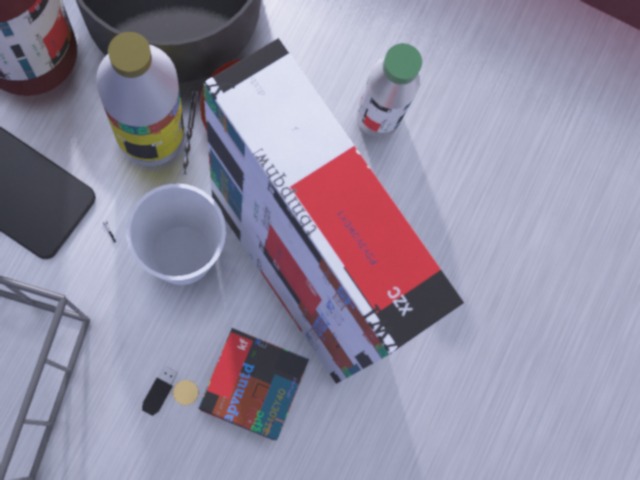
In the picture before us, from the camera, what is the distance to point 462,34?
0.941m

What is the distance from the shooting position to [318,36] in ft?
3.045

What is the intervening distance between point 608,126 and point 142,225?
0.444m

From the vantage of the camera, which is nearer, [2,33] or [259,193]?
[259,193]

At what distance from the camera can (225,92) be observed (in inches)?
23.52

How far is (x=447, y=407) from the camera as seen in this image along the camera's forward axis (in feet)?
2.854

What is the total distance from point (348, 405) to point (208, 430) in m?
0.122

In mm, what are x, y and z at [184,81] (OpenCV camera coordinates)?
(-123, -144, 905)

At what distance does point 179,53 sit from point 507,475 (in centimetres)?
45.7

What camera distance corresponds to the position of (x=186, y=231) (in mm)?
876

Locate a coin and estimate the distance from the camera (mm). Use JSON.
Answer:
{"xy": [185, 392], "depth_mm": 851}

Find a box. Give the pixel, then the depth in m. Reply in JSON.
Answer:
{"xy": [317, 216], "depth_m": 0.587}

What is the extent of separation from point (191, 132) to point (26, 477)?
0.326 m

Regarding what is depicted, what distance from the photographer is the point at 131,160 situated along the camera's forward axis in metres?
0.887

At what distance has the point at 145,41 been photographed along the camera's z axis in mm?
712

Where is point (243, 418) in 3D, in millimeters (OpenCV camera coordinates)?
(-60, 139, 777)

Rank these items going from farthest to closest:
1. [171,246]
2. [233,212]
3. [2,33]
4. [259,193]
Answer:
1. [171,246]
2. [233,212]
3. [2,33]
4. [259,193]

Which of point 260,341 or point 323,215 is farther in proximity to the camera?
point 260,341

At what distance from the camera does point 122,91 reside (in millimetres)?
738
